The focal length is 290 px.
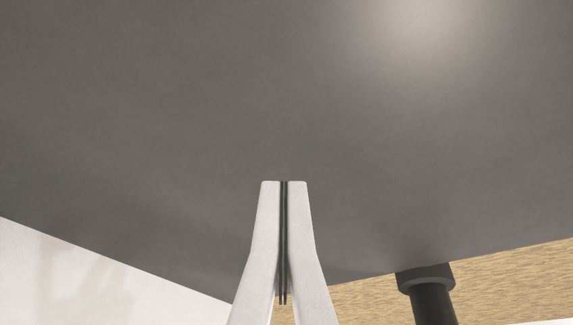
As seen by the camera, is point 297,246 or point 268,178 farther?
point 268,178

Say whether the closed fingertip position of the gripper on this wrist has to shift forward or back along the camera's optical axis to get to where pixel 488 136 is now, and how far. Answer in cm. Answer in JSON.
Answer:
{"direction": "forward", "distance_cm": 13.3}

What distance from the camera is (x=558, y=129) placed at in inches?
9.82

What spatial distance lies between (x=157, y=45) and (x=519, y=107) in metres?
0.278

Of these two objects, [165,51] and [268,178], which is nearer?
[165,51]

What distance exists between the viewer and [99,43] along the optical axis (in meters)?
0.204

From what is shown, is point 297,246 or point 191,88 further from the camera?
point 191,88

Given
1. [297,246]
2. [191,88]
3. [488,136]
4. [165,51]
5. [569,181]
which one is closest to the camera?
[297,246]

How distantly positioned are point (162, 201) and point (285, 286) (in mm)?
299

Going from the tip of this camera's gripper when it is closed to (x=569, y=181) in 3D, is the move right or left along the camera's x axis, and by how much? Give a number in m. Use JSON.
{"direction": "right", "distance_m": 0.290}

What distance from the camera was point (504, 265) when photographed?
2.210 meters

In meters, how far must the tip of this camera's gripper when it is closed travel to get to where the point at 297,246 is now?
0.030

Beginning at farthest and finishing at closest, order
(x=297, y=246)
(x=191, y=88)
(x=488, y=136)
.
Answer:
1. (x=488, y=136)
2. (x=191, y=88)
3. (x=297, y=246)

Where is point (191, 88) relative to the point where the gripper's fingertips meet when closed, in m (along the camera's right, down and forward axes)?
(-0.073, -0.071, 0.104)

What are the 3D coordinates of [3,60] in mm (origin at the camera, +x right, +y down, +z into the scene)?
(-207, -74, 216)

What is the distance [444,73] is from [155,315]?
0.556m

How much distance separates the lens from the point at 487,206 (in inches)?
13.34

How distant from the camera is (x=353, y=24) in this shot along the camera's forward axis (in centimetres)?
18.9

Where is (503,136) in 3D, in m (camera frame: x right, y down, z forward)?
(0.189, -0.023, 0.257)

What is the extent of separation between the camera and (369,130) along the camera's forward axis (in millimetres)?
256

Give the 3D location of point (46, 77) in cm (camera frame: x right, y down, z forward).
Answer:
(-18.3, -6.5, 22.5)

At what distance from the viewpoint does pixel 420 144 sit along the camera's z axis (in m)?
0.267

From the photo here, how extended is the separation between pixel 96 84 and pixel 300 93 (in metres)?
0.158

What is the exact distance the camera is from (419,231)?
1.264 feet

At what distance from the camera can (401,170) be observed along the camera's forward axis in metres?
0.295

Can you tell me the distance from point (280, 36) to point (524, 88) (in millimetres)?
186

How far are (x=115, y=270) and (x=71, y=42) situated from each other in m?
0.402
